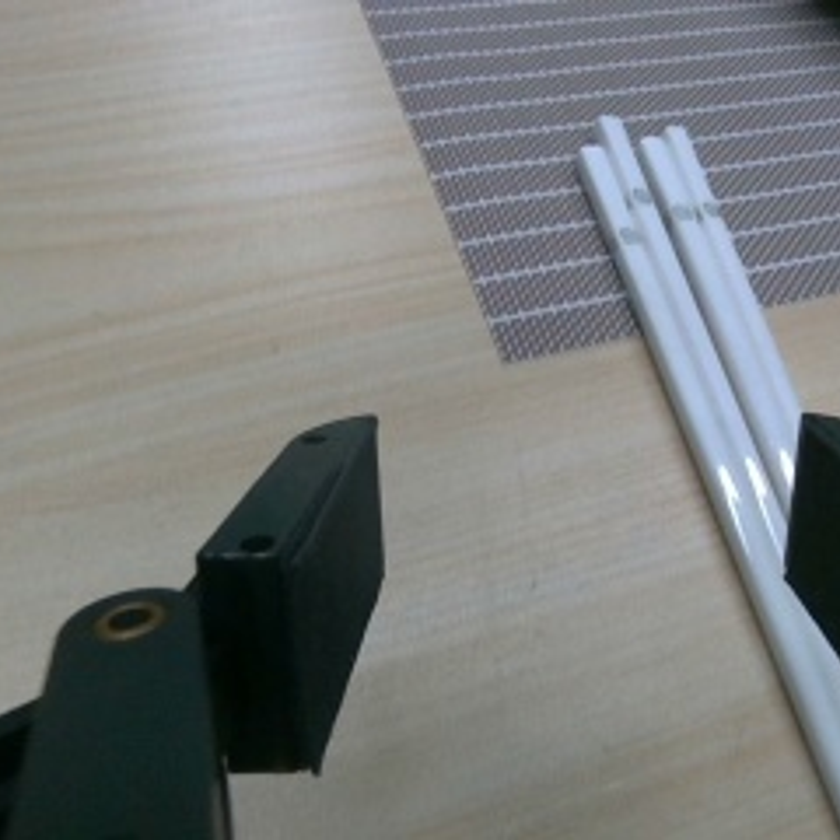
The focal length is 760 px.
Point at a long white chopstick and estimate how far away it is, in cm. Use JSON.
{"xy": [834, 722], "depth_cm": 13.7}
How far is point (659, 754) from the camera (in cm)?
13.4
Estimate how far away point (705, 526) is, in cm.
15.9
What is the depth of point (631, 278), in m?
0.185
